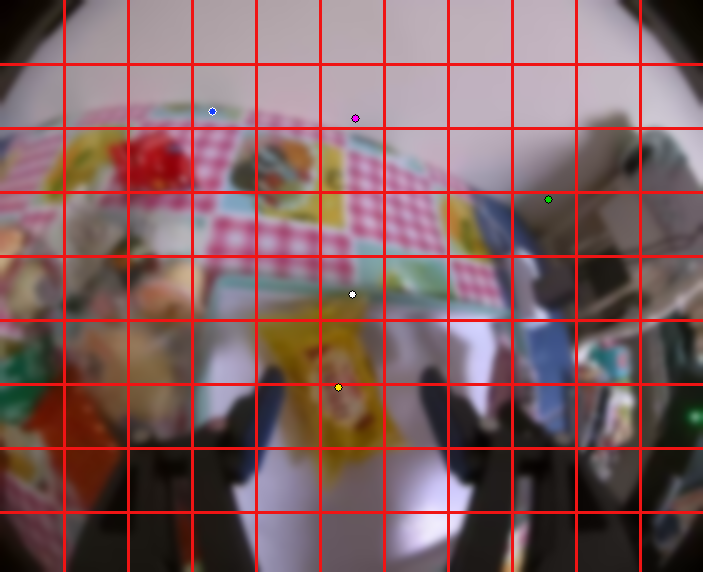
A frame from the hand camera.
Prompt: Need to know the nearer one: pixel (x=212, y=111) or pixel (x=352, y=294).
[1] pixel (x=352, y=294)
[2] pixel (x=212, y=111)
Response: 1

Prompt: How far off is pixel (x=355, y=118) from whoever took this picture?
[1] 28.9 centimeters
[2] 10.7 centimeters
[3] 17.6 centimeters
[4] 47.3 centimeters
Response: 1

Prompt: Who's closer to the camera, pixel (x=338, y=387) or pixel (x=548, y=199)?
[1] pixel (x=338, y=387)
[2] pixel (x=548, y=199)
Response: 1

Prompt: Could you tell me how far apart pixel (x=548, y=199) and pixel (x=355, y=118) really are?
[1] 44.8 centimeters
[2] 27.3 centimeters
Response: 1

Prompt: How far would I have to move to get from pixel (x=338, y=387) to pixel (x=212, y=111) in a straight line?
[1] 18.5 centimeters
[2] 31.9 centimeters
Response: 2

